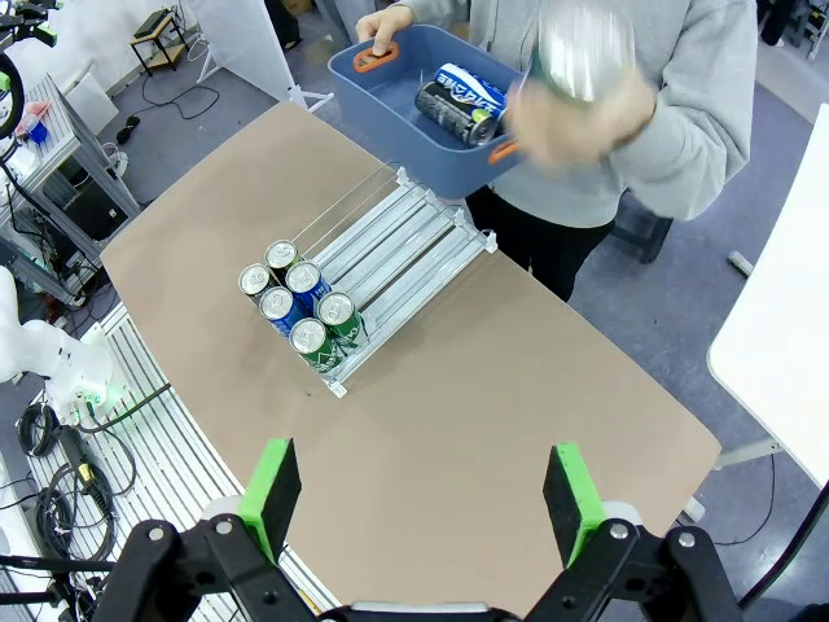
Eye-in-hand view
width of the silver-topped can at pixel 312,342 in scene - 1.8 in
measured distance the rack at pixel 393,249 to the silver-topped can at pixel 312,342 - 10.8 in
